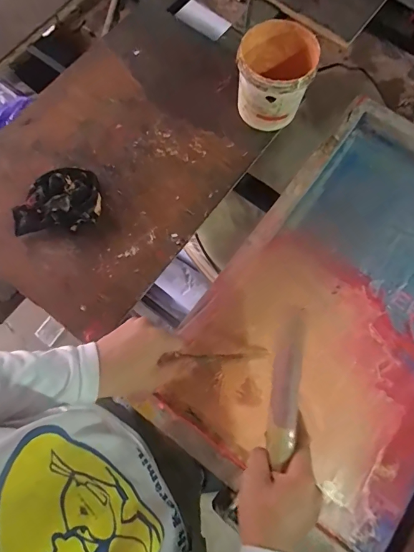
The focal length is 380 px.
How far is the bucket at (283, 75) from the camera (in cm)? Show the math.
Edges: (278, 19), (278, 130)
True size ≈ 18.9 cm
Size in pixels = 130 − 19 = 111 px
Distance = focal length × true size ÷ size in pixels = 380 × 18.9 ÷ 111 = 64.7 cm
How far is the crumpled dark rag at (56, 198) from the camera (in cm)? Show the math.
Edges: (11, 209), (101, 209)
True size ≈ 14.9 cm
Size in pixels = 101 − 11 = 90 px
Distance = focal length × true size ÷ size in pixels = 380 × 14.9 ÷ 90 = 62.9 cm
